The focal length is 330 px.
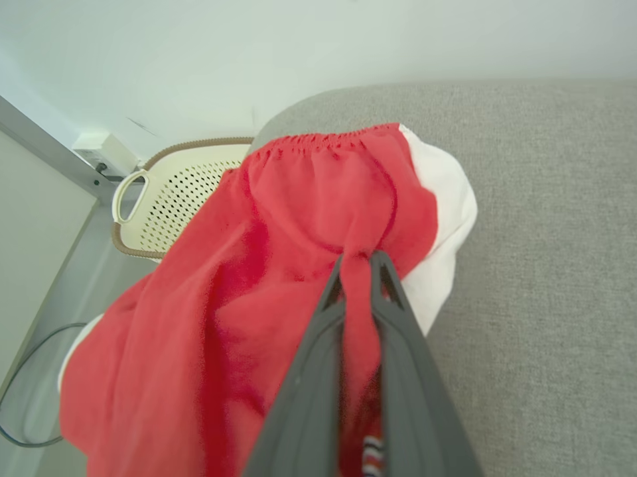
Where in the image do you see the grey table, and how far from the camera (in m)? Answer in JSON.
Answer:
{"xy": [596, 264], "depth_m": 0.126}

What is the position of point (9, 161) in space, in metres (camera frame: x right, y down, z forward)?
(-0.524, -0.131, 0.578)

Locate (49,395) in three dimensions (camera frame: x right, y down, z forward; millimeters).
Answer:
(-427, 250, 545)

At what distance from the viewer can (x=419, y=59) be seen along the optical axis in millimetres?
333

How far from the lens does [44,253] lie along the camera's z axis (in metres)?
0.640

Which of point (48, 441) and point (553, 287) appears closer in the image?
point (553, 287)

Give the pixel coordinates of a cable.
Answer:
[25, 444]

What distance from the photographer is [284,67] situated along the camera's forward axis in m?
0.388

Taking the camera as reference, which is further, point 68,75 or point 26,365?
point 26,365

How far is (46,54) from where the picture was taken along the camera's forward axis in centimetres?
46.9

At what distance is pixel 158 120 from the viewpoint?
52.6 cm

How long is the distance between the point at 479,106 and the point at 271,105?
309 mm

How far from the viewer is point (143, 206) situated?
58.7 centimetres

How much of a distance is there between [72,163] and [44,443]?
0.482 m

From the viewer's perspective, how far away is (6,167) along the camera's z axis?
22.61 inches

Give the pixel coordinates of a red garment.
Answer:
[244,298]

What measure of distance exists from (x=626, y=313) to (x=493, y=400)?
65 millimetres

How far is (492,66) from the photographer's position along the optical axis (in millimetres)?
316

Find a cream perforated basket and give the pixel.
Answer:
(179, 191)

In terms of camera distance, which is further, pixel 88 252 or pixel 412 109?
pixel 88 252

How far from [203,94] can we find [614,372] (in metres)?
0.506
